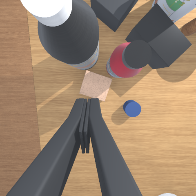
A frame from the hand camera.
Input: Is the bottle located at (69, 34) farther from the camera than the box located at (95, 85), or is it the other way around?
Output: the box
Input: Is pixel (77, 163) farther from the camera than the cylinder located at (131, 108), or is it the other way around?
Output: pixel (77, 163)
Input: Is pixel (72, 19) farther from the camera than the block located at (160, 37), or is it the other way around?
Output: the block located at (160, 37)
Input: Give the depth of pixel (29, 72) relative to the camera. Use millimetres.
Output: 997mm
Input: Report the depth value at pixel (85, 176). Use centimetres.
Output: 32.3cm
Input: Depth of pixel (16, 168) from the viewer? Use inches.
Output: 45.8in
